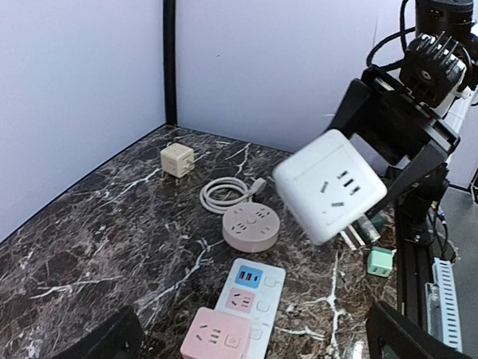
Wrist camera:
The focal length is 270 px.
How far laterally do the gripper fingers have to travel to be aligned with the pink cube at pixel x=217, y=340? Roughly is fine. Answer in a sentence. For the fingers to line up with the pink cube at pixel x=217, y=340, the hand should shift 0.03 meters to the left.
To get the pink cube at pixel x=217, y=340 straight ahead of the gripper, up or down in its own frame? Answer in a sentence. In the gripper's own frame, the vertical direction toward the pink cube at pixel x=217, y=340 is down.
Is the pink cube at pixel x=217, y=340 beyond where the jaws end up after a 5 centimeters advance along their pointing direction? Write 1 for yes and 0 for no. 1
